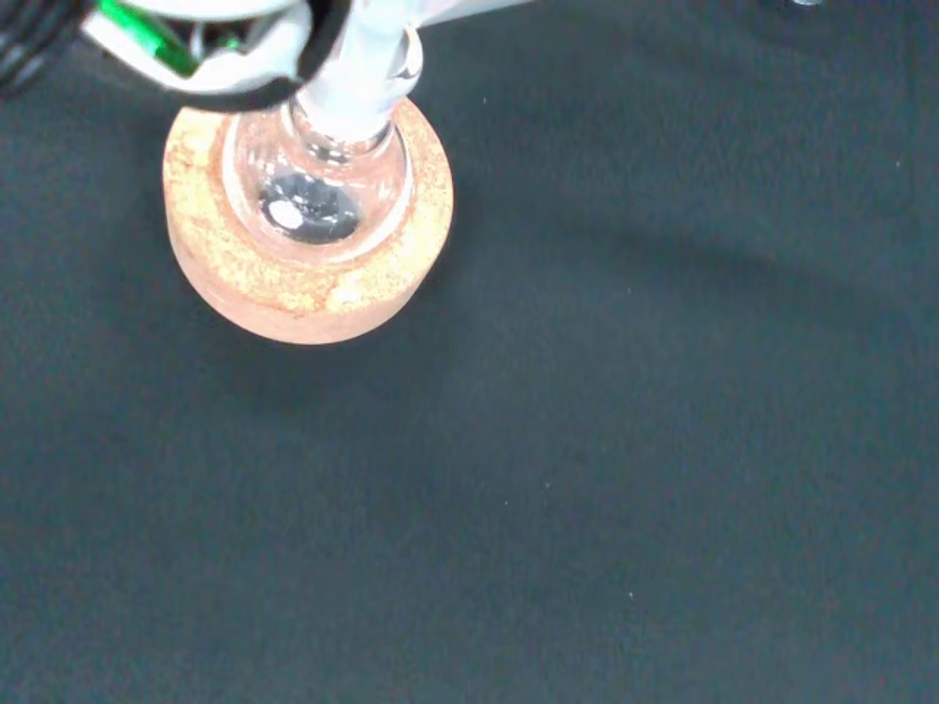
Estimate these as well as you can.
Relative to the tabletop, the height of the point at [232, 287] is 2.5 cm.
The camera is 25.8 cm above the tabletop.
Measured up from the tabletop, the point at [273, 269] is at 2.7 cm.
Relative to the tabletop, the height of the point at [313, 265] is 2.8 cm.
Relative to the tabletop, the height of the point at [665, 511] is 0.0 cm.
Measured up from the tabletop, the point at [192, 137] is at 3.0 cm.
